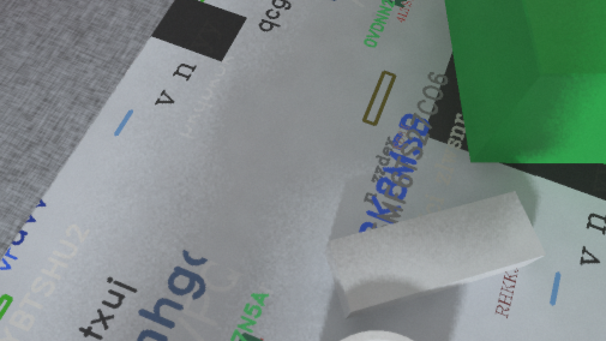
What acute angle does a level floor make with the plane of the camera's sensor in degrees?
26°
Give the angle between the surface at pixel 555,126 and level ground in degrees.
90°
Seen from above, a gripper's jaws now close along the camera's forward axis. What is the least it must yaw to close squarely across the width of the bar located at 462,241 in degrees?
16°
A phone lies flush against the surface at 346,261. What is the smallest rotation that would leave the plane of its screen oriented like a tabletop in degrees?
0°
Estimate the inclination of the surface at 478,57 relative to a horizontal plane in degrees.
90°
